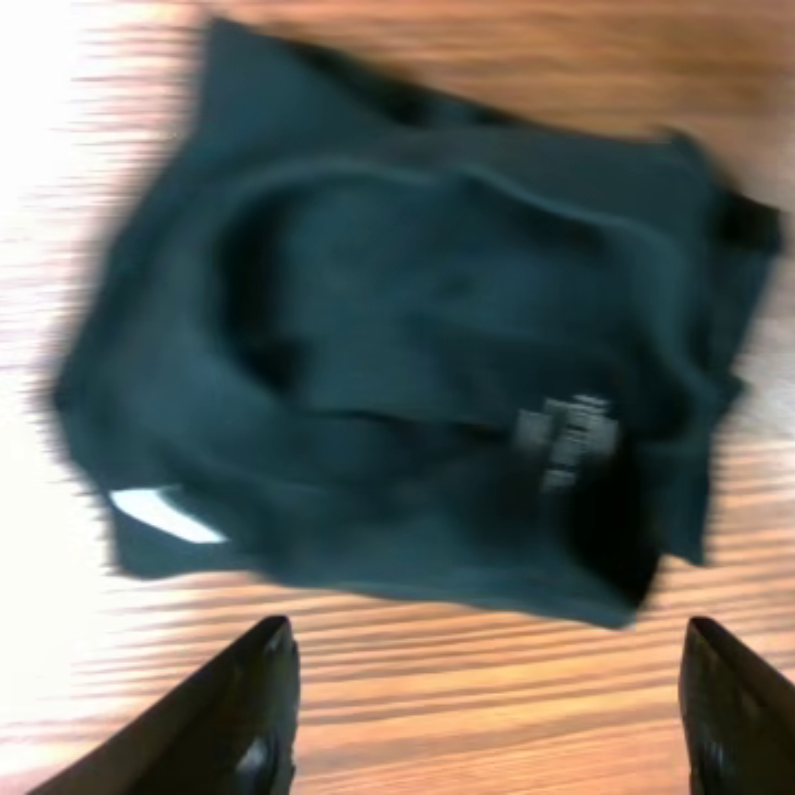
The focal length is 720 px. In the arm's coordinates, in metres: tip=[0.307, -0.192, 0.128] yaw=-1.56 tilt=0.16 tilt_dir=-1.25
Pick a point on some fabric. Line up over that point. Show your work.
Fabric: at (398, 387)
Spot straight below the gripper: (440, 407)
Offset right in the image ≈ -0.010 m
Offset up in the image ≈ 0.005 m
Image right, in the arm's axes = (cos(yaw), sin(yaw)) = (cos(-1.56), sin(-1.56)) = (0.011, -1.000)
Image up, in the arm's axes = (-sin(yaw), cos(yaw)) = (1.000, 0.011)
Move = offset right * image right + offset up * image up = -0.010 * (0.011, -1.000) + 0.005 * (1.000, 0.011) = (0.005, 0.010) m
Target = tip + move = (0.307, -0.192) + (0.005, 0.010) = (0.312, -0.182) m
Length of the move = sqrt(0.005^2 + 0.010^2) = 0.011 m
Lined up already (within 0.02 m)? 0.011 < 0.02, so yes
